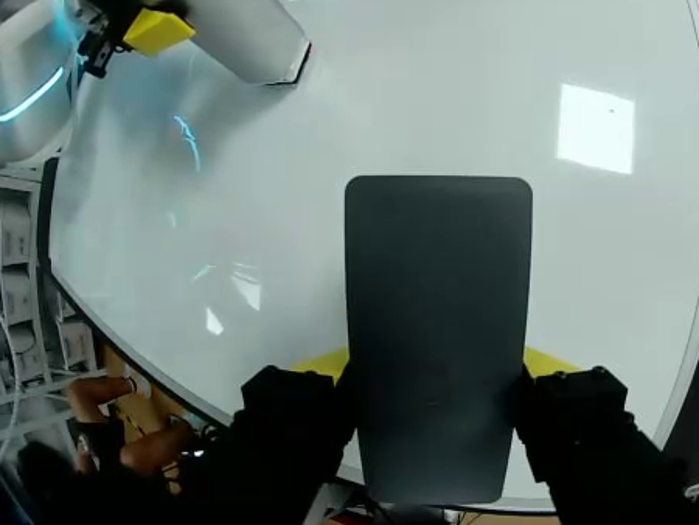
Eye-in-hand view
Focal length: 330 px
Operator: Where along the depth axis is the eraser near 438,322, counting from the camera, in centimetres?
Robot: 8.3cm
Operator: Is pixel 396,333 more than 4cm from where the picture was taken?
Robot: yes
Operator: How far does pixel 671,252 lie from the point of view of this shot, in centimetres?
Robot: 13.2cm
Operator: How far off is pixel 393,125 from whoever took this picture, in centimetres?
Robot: 19.3cm
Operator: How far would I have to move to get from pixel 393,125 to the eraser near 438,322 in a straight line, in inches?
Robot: 5.9in
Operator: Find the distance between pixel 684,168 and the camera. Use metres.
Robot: 0.123m
